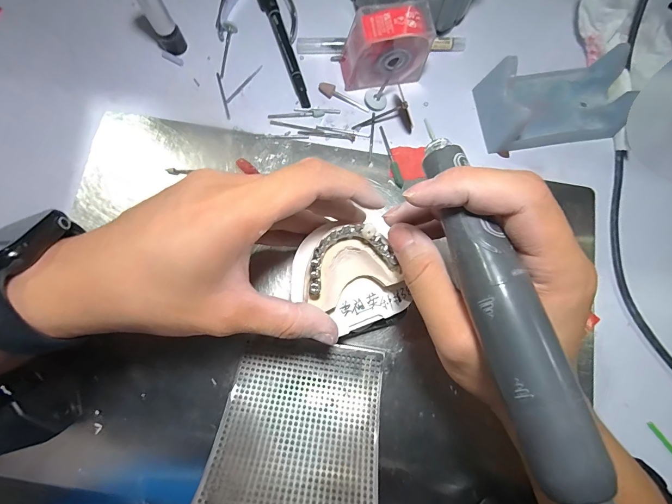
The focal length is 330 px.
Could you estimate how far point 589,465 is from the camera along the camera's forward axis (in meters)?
0.113

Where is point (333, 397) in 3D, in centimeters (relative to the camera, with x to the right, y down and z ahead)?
(-0.2, 9.6, 22.4)

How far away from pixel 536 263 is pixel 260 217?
120mm

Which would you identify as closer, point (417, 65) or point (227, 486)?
point (227, 486)

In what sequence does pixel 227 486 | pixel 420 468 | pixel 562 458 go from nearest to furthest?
1. pixel 562 458
2. pixel 227 486
3. pixel 420 468

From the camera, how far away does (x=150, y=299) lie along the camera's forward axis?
0.147 meters

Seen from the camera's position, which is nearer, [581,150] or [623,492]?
[623,492]

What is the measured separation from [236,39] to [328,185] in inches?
8.40

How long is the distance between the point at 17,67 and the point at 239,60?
0.651ft

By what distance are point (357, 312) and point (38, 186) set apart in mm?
345

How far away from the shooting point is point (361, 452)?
207 mm

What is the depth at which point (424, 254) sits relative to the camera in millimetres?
164

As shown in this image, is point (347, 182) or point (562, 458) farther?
point (347, 182)

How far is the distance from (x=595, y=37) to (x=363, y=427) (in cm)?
35.0

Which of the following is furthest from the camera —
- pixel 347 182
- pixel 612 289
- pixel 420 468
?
pixel 612 289

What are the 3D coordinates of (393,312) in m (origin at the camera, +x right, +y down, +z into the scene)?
(0.037, 0.039, 0.215)

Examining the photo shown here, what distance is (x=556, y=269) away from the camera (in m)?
0.136

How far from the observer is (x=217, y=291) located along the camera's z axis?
0.156 metres

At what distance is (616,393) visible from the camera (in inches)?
9.50

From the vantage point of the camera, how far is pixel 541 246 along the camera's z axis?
0.440ft

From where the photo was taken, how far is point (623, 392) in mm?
241

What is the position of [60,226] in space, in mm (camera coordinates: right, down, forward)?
(-133, -12, 162)

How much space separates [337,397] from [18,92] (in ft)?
1.247
